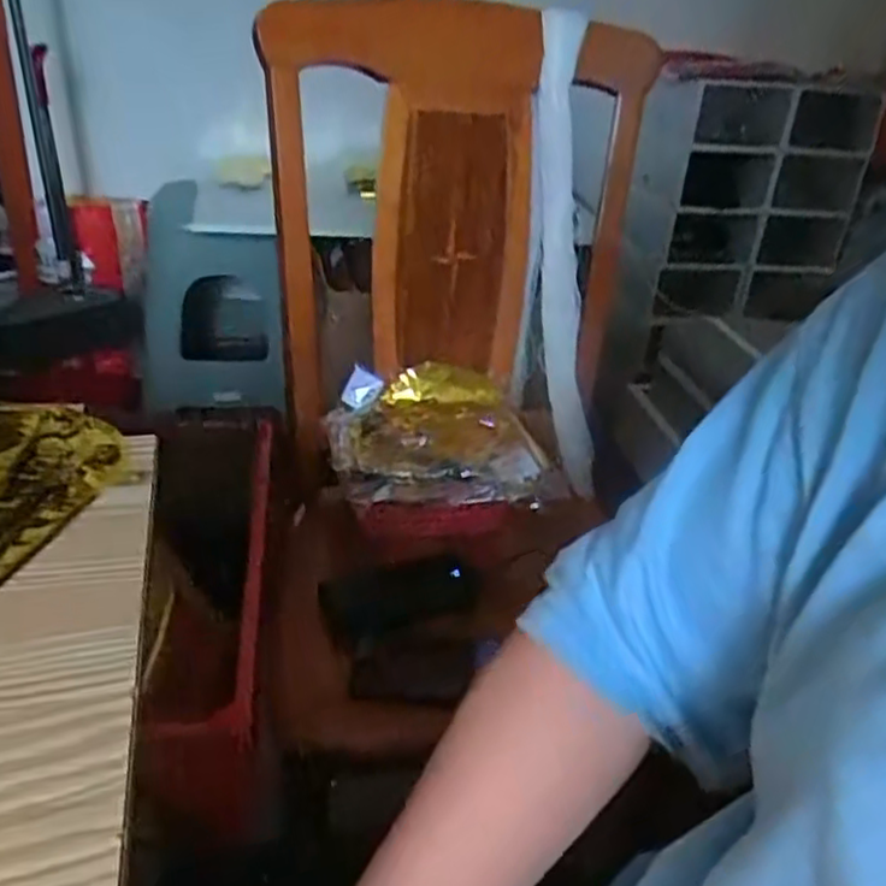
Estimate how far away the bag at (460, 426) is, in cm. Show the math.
Edge pixels: (332, 469), (558, 470)
Actual size ≈ 25.8 cm
Apparent size = √((558 - 332)² + (470 - 469)²) = 226 px
Focal length ≈ 830 px
Distance = focal length · actual size / apparent size = 830 · 25.8 / 226 = 94.8 cm
